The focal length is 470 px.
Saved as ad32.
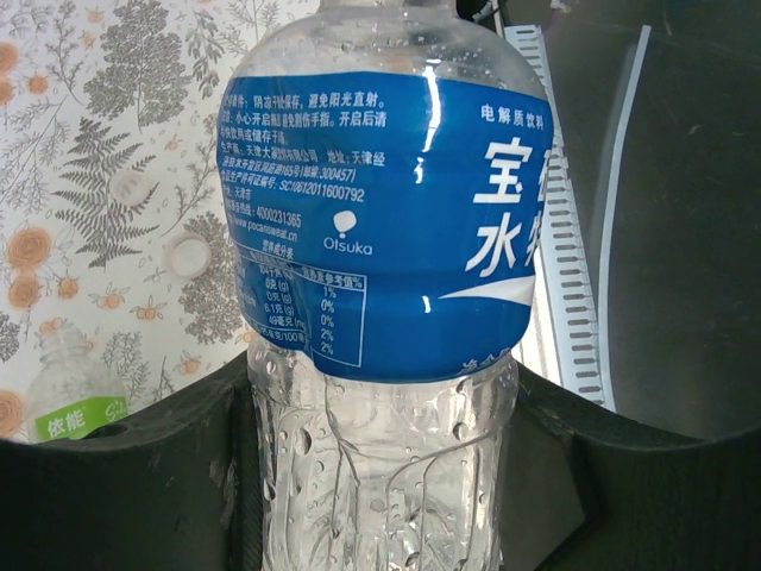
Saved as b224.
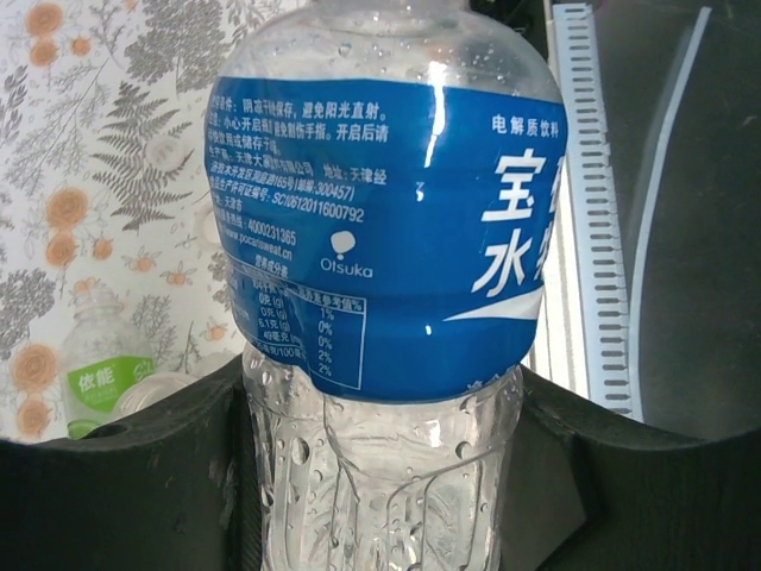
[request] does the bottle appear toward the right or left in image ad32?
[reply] Left.
